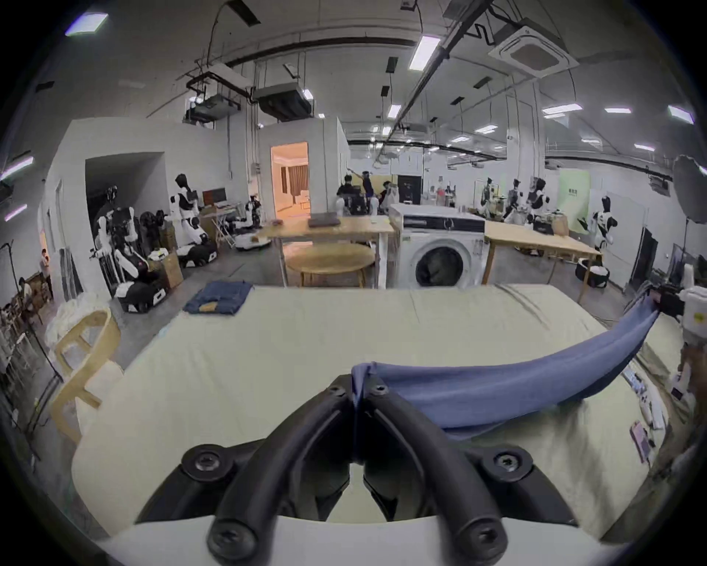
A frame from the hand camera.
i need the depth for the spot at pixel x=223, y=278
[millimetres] 2447 mm.
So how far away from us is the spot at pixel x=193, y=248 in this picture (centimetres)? 265.6 cm.
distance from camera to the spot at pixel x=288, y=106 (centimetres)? 370.9 cm.
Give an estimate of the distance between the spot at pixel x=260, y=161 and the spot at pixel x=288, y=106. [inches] 75.5 in.
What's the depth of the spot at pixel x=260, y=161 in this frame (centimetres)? 508.6 cm.
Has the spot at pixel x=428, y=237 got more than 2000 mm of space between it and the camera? No.
